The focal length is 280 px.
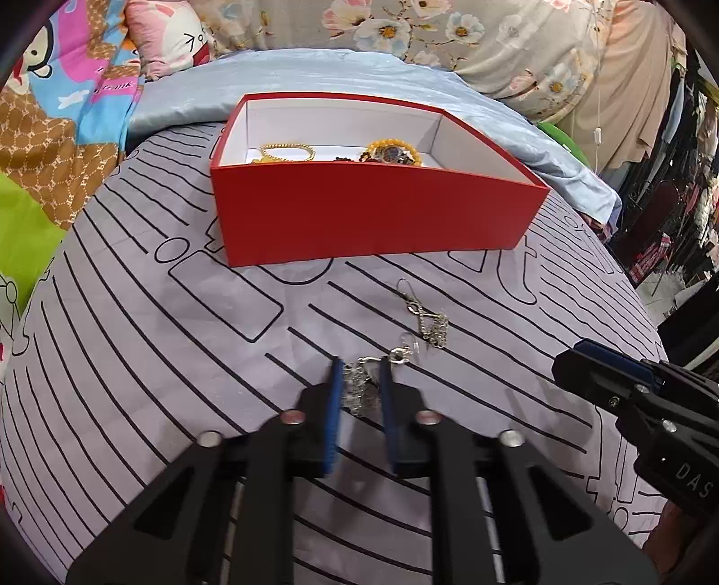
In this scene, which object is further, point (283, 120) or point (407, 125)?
point (407, 125)

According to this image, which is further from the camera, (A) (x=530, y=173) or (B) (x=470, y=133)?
(B) (x=470, y=133)

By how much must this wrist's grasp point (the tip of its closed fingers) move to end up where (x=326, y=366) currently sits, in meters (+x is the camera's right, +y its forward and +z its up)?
(-0.015, -0.002, -0.001)

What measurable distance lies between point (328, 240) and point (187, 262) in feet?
0.298

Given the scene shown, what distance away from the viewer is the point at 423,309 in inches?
6.30

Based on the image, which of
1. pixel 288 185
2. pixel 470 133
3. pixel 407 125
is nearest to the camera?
pixel 288 185

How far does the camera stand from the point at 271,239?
145 mm

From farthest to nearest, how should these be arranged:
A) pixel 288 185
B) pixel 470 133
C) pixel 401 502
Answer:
1. pixel 470 133
2. pixel 288 185
3. pixel 401 502

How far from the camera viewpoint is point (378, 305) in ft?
0.512

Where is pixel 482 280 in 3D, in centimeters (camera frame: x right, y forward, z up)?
(8.7, 18.4, 0.8)

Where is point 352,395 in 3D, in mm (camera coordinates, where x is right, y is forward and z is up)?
(-3, 122, -48)

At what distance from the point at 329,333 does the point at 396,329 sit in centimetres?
3.7

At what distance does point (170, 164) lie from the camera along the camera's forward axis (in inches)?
8.62

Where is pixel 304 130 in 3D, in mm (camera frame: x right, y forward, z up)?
(-59, 256, 173)

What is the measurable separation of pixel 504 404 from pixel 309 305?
4.82 inches

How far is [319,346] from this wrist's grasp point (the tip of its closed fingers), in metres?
0.022

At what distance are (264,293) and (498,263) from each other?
0.561 ft

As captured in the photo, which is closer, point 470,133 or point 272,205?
point 272,205

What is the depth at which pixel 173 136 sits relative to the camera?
0.881ft

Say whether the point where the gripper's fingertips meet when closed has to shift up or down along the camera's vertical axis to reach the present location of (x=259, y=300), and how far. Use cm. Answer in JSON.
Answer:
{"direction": "up", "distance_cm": 3.0}

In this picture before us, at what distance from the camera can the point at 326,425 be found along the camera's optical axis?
0.075 metres

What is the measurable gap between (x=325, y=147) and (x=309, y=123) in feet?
0.110

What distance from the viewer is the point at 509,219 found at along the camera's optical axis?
0.597ft

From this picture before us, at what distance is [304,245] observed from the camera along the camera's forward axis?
0.155 m

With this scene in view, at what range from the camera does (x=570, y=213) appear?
1.026ft

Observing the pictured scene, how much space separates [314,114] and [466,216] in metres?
0.195

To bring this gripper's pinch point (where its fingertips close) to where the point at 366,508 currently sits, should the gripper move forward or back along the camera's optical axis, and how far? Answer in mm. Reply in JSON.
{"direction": "back", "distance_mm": 41}
